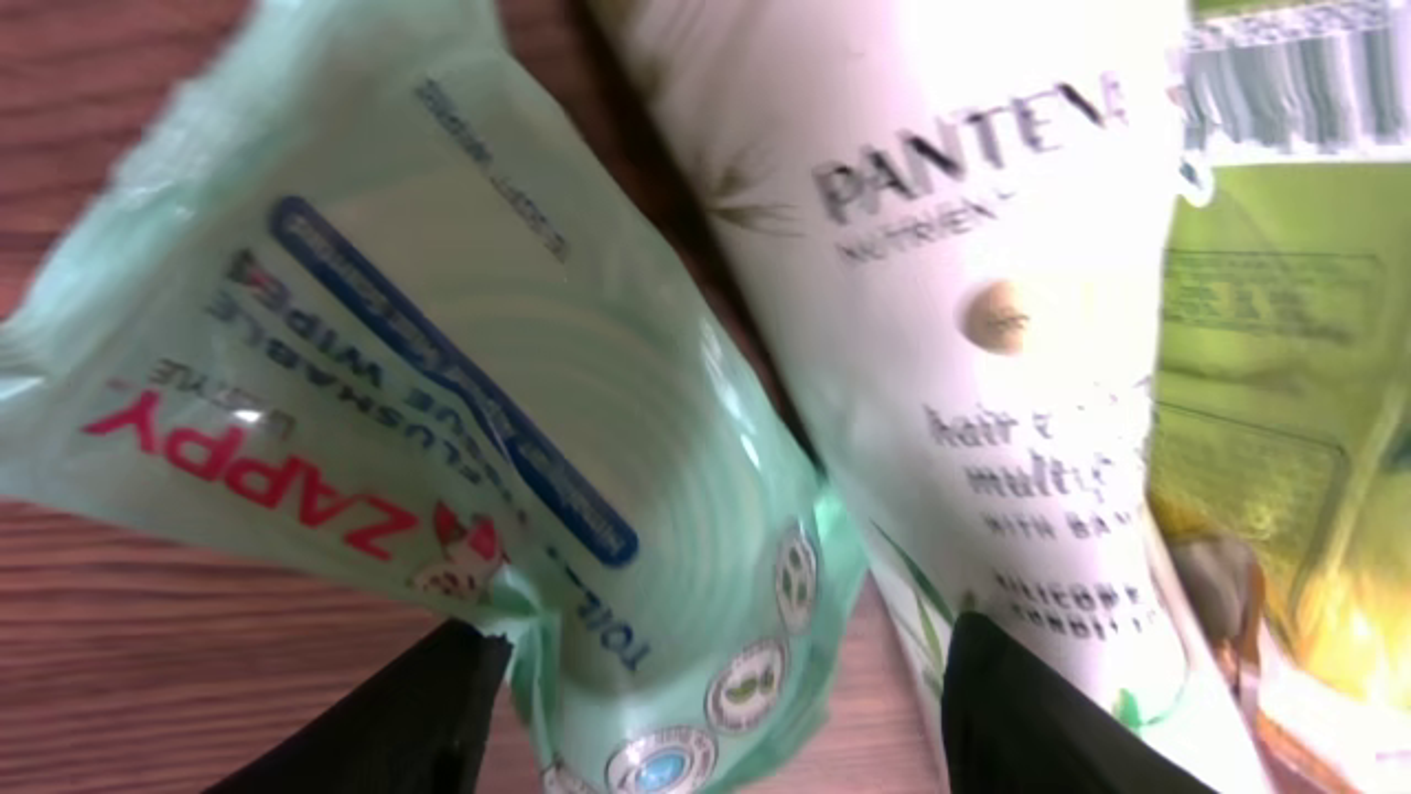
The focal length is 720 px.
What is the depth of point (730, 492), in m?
0.085
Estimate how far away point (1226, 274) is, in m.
0.090
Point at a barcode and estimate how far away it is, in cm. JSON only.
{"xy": [1295, 67], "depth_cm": 7.4}
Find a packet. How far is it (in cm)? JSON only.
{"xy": [375, 371], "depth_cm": 7.8}
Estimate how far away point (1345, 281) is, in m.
0.080
